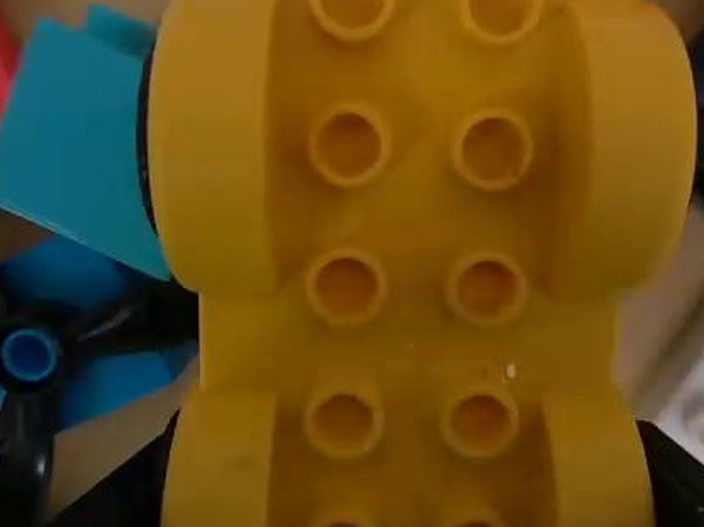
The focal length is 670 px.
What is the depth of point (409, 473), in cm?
7.7
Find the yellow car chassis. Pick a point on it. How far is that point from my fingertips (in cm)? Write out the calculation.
Where the fingertips would meet: pixel (404, 466), depth ≈ 9.5 cm
Yellow car chassis: pixel (416, 222), depth ≈ 7.4 cm
Forward = object depth - fingertip depth = 7.4 - 9.5 = -2.1 cm
Right of the fingertips ≈ 0.1 cm
Down from the fingertips ≈ -3.5 cm
Total distance = sqrt(forward^2 + right^2 + down^2) = sqrt((-2.1)^2 + 0.1^2 + (-3.5)^2) = 4.1 cm
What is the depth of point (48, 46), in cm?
9.6
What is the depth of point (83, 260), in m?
0.110
